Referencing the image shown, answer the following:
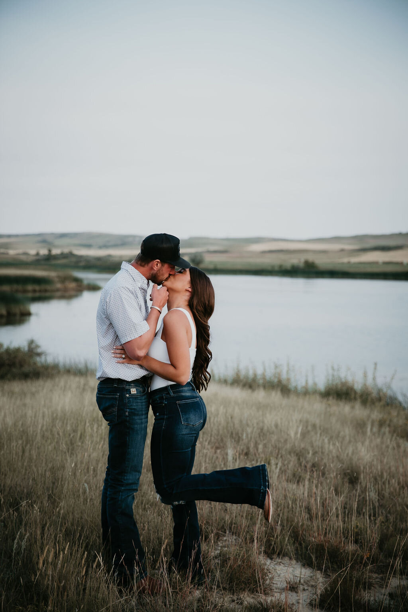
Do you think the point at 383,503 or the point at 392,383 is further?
the point at 392,383

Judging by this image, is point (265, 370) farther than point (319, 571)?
Yes

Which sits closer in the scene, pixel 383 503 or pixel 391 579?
pixel 391 579

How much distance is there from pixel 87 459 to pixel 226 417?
9.76ft

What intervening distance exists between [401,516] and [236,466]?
1.72 metres

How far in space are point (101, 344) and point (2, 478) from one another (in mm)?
2306

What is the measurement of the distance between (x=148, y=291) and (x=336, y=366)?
21.9m

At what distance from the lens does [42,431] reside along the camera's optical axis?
5.41m

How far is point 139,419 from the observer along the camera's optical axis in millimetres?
2562

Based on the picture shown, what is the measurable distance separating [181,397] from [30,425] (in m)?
3.85

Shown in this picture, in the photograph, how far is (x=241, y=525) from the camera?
3512mm

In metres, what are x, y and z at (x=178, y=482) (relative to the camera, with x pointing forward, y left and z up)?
(2.57, 0.16, -1.10)

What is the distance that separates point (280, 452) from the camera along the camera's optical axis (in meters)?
5.35

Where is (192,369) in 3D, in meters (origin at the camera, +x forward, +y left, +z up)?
(3.02, 0.08, -0.46)

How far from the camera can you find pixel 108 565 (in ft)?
8.94

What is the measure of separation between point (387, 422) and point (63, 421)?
242 inches

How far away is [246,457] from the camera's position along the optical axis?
517cm

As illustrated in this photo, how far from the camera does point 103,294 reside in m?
2.57

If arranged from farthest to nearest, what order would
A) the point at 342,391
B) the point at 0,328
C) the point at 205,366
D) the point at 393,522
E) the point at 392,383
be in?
1. the point at 0,328
2. the point at 392,383
3. the point at 342,391
4. the point at 393,522
5. the point at 205,366

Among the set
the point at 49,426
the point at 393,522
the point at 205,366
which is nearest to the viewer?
the point at 205,366

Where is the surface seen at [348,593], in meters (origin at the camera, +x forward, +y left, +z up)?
(2.70, -0.94, -1.88)

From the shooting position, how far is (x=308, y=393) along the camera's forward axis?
12117mm

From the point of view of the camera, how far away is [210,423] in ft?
21.1
